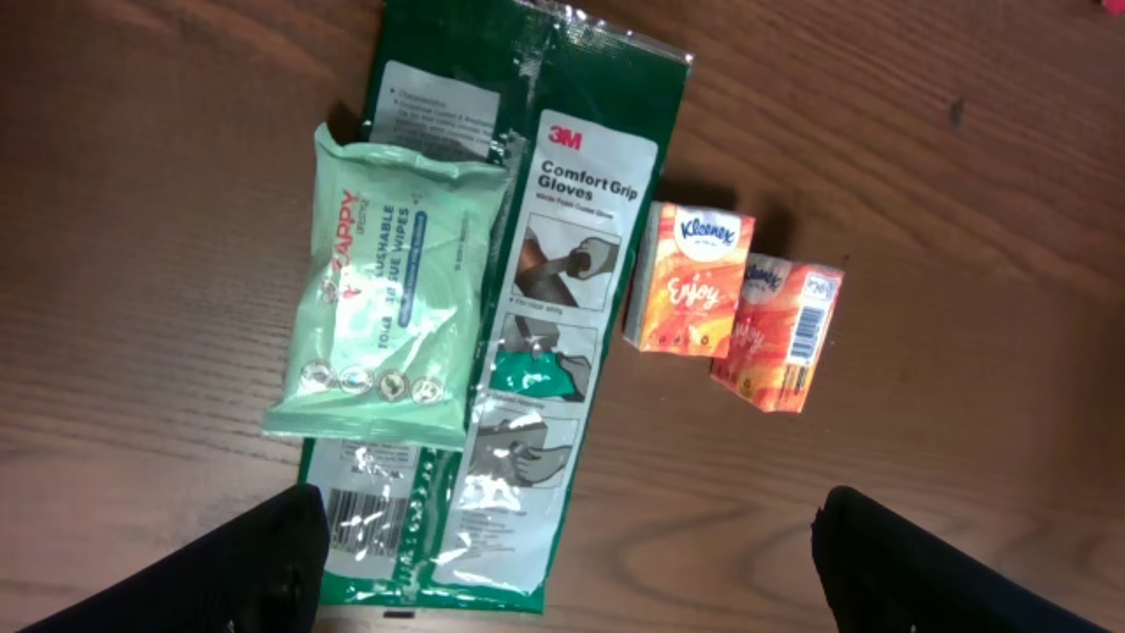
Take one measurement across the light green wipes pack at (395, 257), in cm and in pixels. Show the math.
Real span ≈ 12.4 cm
Endpoints: (364, 438), (414, 151)
Span in the image = sqrt((414 - 364)^2 + (438 - 151)^2) = 291 px
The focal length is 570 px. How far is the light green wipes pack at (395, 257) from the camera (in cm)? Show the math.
Distance from the camera = focal length * real span / span in the image = 570 * 12.4 / 291 = 24.3 cm
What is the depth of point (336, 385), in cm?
23.9
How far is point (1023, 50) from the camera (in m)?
0.339
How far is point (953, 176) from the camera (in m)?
0.345
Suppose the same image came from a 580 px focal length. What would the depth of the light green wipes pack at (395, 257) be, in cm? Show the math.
Distance from the camera = focal length * real span / span in the image = 580 * 12.4 / 291 = 24.7 cm
